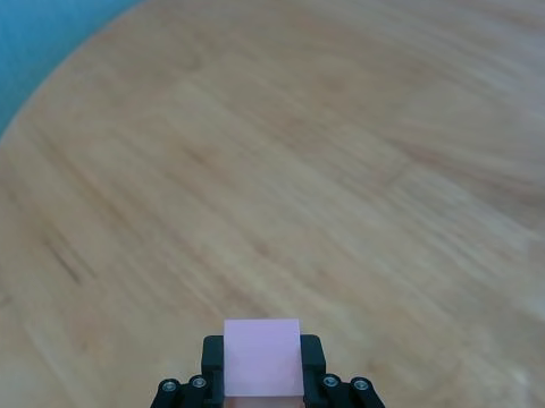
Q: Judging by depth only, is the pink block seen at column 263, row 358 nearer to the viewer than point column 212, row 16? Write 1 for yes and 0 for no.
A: 1
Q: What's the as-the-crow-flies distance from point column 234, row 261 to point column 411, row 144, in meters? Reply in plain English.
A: The estimated distance from point column 411, row 144 to point column 234, row 261 is 0.133m.
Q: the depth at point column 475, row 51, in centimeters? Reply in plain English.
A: Point column 475, row 51 lies at roughly 33.4cm from the camera.
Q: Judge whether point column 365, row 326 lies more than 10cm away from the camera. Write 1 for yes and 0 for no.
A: 1
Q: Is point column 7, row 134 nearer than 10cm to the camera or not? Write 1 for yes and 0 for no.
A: 0
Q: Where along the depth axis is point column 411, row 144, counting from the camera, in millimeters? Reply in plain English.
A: Point column 411, row 144 sits 282mm from the camera.
